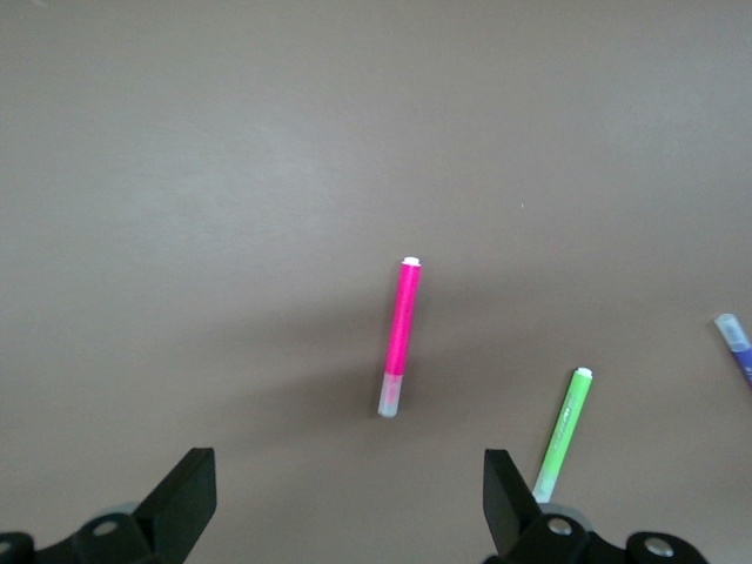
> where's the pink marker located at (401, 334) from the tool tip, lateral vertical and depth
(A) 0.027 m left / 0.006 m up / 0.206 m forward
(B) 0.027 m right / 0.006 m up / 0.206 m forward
(B)
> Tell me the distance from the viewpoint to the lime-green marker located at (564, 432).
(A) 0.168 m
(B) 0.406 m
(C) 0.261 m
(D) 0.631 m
(B)
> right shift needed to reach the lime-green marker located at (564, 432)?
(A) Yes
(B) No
(A)
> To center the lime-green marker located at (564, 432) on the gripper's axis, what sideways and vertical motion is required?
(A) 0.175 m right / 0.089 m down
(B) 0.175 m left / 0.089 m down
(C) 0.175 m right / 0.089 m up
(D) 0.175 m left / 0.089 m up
(A)
